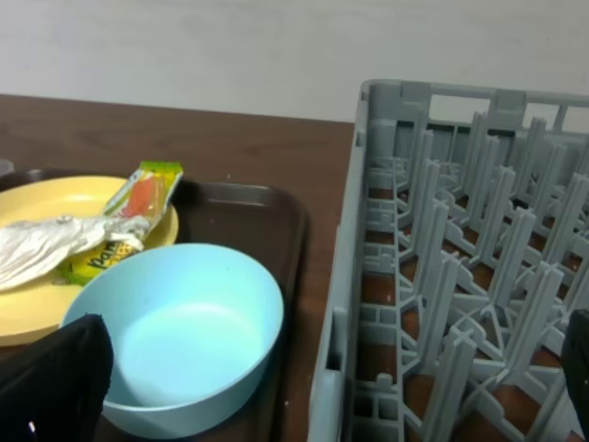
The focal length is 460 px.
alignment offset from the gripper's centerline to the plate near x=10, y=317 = left: 0.208 m; down: 0.130 m
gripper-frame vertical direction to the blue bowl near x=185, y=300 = down
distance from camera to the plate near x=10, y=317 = 0.297 m
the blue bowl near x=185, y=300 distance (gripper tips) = 0.227 m
